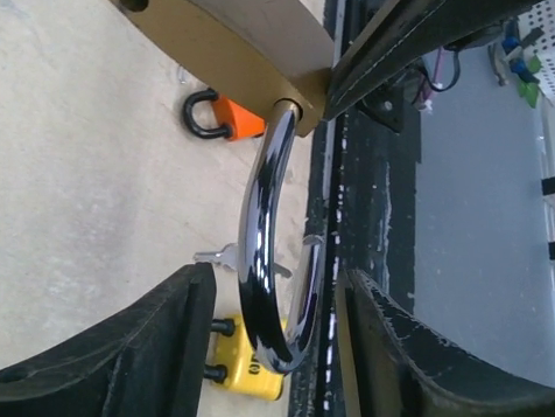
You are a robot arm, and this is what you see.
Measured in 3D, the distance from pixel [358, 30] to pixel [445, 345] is 46 centimetres.
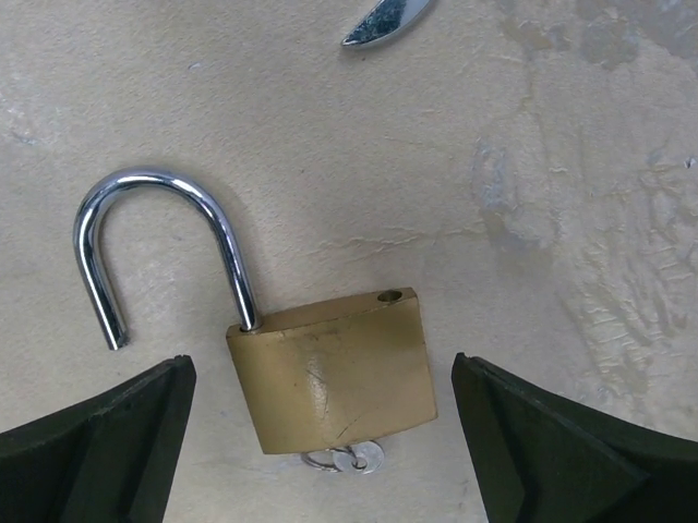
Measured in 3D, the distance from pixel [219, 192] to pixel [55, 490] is 10 centimetres.
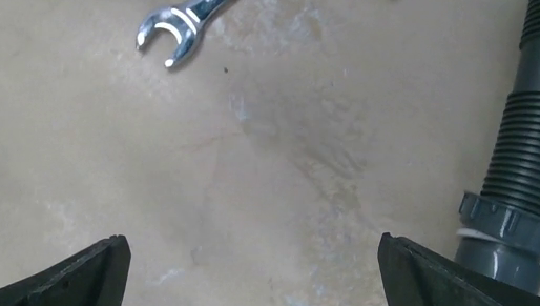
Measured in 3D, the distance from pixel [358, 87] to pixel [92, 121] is 21 centimetres.
